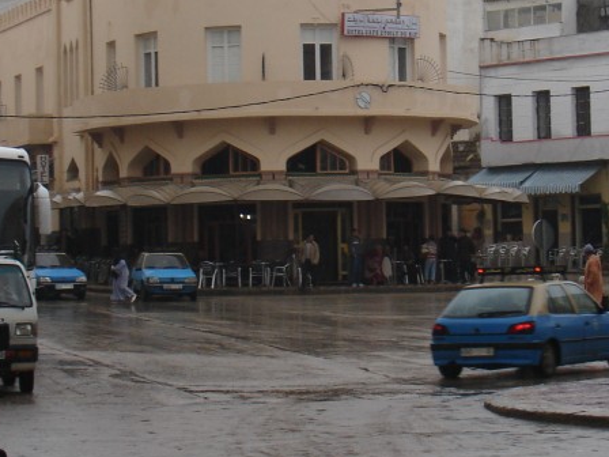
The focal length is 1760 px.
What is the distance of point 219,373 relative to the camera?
26.6 m

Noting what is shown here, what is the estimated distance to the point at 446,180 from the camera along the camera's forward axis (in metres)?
63.7

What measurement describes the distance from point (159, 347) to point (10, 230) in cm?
346

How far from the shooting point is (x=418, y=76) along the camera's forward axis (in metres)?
62.9

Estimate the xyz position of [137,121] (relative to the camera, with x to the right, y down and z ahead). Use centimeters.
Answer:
(-598, -383, 6325)

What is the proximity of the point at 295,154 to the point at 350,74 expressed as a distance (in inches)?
133

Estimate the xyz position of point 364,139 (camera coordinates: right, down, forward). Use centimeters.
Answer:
(211, -311, 6136)

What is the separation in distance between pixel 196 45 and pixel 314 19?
431 cm

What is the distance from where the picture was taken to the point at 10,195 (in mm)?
31472

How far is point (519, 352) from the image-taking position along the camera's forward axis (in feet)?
81.0

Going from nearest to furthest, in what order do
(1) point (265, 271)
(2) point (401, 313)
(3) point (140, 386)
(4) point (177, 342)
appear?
(3) point (140, 386) → (4) point (177, 342) → (2) point (401, 313) → (1) point (265, 271)

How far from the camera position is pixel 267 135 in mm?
60905

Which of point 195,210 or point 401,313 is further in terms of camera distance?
point 195,210

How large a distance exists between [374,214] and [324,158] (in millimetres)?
2632

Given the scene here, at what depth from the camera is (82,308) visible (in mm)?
48089

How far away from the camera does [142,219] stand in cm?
6516

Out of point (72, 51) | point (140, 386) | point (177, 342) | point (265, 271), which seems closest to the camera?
point (140, 386)

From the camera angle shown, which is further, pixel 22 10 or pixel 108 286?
pixel 22 10

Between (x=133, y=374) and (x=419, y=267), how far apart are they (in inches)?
1379

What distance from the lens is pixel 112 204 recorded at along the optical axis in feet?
205

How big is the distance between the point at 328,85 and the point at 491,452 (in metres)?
45.1

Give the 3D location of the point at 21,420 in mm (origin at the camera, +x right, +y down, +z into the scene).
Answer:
(-3153, 2136, 19793)

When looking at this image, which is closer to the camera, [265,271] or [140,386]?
[140,386]
